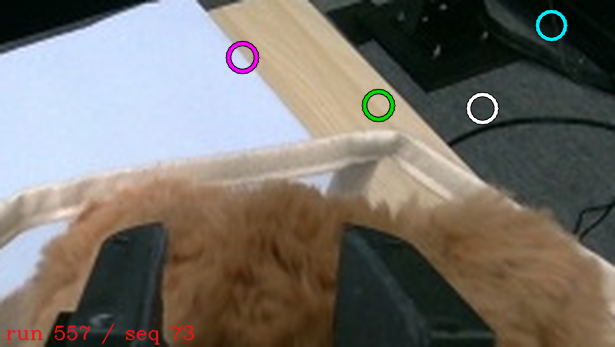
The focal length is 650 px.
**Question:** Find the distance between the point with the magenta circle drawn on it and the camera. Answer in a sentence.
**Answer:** The point with the magenta circle drawn on it is at a depth of 47.5cm.

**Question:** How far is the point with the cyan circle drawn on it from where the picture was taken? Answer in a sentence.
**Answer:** In camera coordinates, the point with the cyan circle drawn on it has a depth of 164.2cm.

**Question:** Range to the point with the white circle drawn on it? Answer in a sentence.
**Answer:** Seen from the camera, the point with the white circle drawn on it lies at a depth of 154.6cm.

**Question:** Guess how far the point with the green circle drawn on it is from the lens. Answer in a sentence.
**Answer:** Looking through the camera, the point with the green circle drawn on it is about 48.1cm away.

